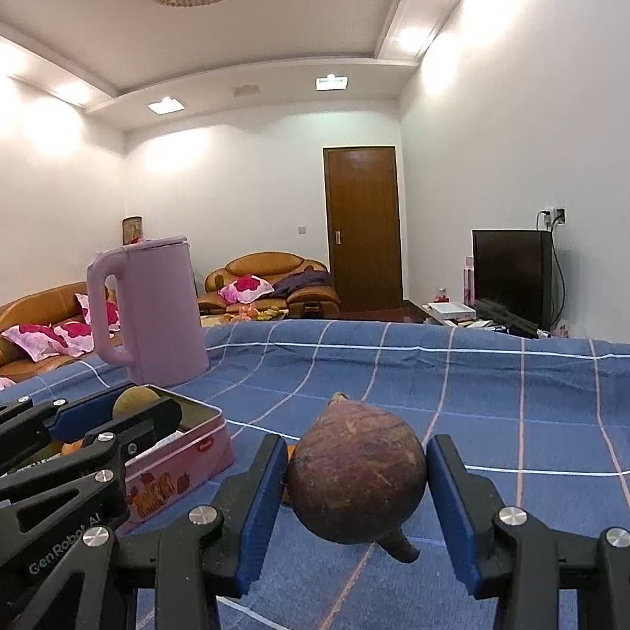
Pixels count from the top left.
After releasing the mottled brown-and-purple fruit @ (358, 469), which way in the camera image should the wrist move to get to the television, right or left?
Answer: right
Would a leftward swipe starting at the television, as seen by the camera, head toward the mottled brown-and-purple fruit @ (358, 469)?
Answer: yes
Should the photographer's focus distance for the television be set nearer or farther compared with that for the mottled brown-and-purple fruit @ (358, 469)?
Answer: farther
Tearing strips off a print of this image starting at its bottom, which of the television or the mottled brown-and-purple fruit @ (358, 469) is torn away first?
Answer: the mottled brown-and-purple fruit
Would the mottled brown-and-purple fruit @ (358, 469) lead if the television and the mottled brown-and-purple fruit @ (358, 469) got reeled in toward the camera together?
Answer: yes
